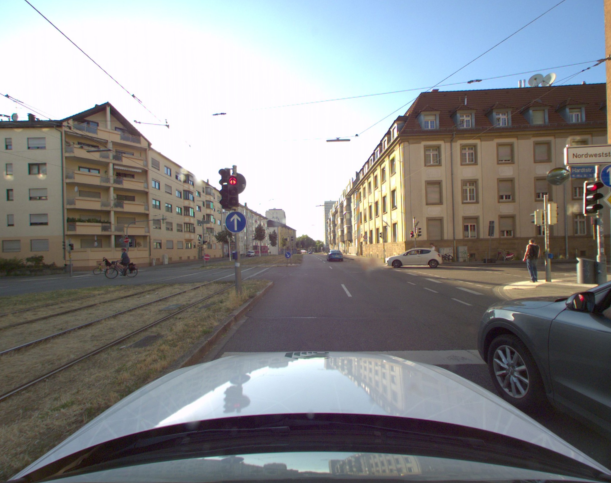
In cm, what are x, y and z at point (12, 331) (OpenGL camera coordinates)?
(-577, -176, -524)

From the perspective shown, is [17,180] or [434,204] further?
[17,180]

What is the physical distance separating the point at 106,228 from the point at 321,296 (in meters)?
32.3

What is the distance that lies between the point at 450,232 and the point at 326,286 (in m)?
18.9

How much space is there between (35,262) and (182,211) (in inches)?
822

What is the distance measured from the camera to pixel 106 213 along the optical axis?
32.5 m

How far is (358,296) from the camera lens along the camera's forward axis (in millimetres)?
8436

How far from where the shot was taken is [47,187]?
97.2 ft

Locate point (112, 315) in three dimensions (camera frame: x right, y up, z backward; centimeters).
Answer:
(-445, -170, -619)

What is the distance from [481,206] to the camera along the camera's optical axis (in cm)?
2498

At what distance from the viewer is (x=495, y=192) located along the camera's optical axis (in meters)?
25.0

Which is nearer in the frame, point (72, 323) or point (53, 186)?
point (72, 323)

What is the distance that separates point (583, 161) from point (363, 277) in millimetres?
8979

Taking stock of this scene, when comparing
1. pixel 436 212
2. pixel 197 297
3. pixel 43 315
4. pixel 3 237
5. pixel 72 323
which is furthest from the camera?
pixel 3 237

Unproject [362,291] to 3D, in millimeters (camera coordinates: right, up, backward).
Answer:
(2061, -1769, -9594)

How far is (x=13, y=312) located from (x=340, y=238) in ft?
195

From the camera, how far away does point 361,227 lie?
4421 centimetres

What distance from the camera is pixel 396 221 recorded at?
89.9ft

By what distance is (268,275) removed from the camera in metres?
15.8

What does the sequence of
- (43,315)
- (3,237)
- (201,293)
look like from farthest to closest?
(3,237) → (201,293) → (43,315)

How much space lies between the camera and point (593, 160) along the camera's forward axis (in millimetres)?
7165

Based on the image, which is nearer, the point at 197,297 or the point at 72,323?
the point at 72,323

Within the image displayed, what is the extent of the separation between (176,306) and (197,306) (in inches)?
22.8
